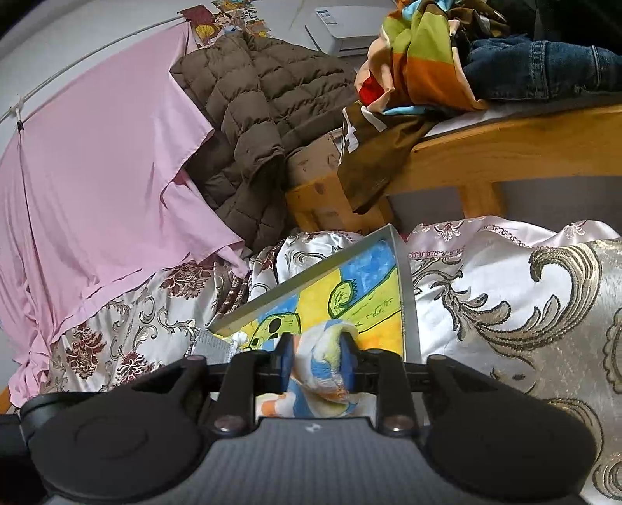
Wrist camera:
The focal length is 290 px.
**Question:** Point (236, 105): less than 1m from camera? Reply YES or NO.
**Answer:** YES

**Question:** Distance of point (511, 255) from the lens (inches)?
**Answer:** 5.9in

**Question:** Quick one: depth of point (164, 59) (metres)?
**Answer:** 0.858m

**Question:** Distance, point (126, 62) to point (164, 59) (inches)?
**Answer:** 7.1in

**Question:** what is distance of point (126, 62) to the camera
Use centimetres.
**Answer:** 79.3cm

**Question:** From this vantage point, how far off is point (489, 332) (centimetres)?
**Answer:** 14.8cm

